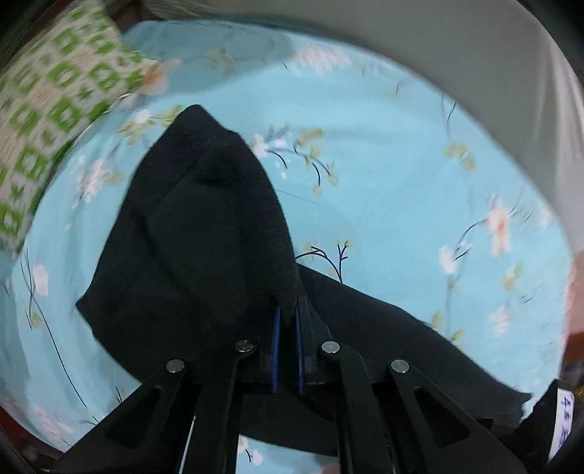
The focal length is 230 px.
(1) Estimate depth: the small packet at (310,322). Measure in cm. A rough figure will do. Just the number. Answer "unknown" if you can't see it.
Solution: unknown
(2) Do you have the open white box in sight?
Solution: no
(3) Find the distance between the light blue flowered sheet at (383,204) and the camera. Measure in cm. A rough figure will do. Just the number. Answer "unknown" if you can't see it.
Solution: 21
